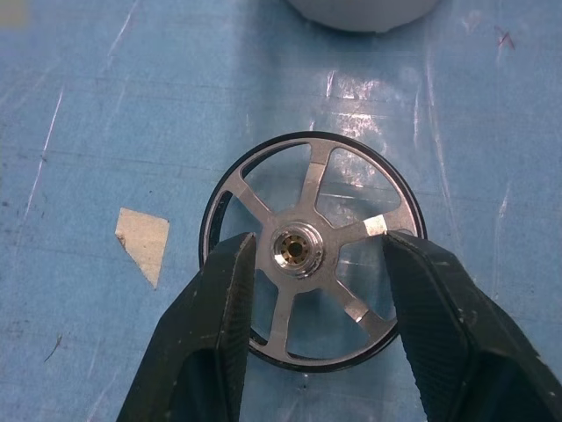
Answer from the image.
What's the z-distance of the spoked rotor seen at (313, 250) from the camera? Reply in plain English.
The estimated depth of the spoked rotor seen at (313, 250) from the camera is 0.113 metres.

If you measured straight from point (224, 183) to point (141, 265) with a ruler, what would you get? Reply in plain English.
Going straight from point (224, 183) to point (141, 265) covers 0.055 metres.

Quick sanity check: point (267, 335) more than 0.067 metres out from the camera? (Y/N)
Y

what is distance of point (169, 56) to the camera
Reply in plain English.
Looking through the camera, point (169, 56) is about 0.167 metres away.

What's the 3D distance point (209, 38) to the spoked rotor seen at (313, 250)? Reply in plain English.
The vector from point (209, 38) to the spoked rotor seen at (313, 250) has a length of 0.120 metres.

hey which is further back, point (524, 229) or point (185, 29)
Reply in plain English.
Of the pair point (524, 229) and point (185, 29), the one farther out is point (185, 29).

